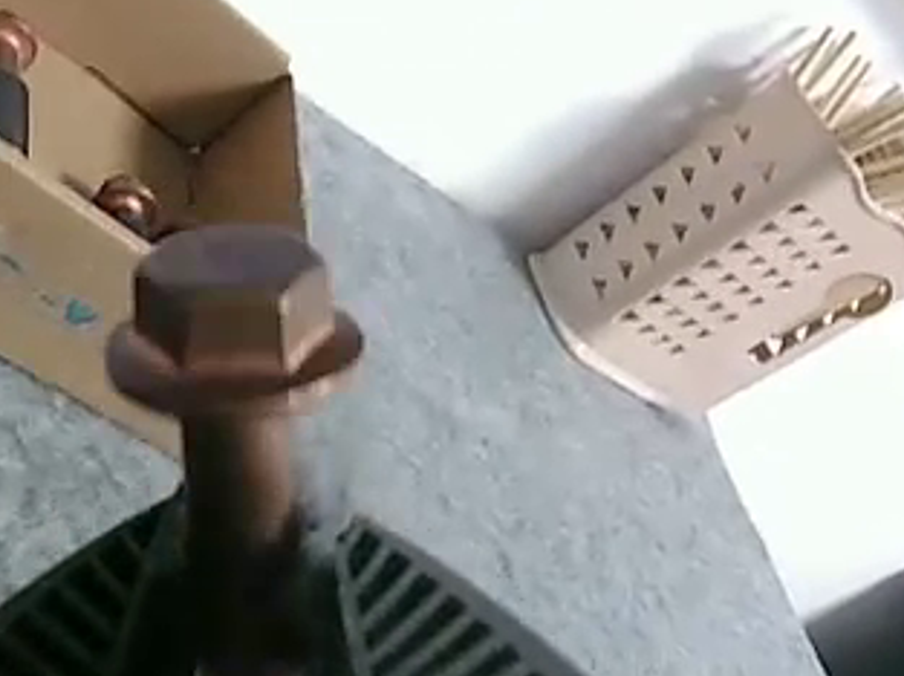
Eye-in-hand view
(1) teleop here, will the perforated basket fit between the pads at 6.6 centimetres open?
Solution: No.
